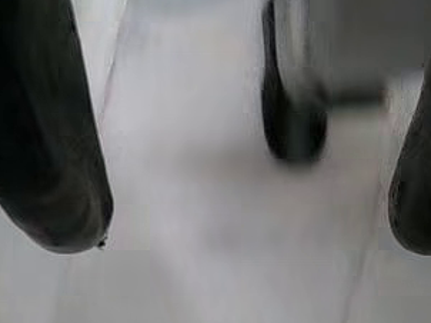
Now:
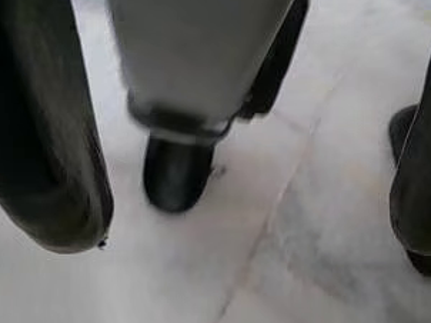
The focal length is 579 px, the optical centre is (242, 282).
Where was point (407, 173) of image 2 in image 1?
on the gripper
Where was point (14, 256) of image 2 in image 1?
[155, 267]
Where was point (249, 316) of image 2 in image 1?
[383, 269]
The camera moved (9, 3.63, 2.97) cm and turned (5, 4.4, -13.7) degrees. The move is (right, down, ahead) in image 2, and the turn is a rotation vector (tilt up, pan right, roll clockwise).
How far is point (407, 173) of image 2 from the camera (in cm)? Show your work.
Match in image 1: it moves with the camera, so can't triangulate
Estimated depth ≈ 9.7 cm
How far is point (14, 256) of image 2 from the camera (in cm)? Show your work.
Match in image 1: (155, 267)
Lens distortion: small
Without the rotation = (155, 267) rotated by (-5, -4.4, 13.7) degrees = (109, 291)
Parallax in x = 109 − 14 = 95 px
Pixels from centre = 109 − 242 = -133 px
Depth = (focal length × move right − pixels from centre × move ahead) / parallax = (579 × 9 − (-133) × 2.97) / 95 = (5211 − (-395.01)) / 95 = 5606.01 / 95 = 59.0 cm
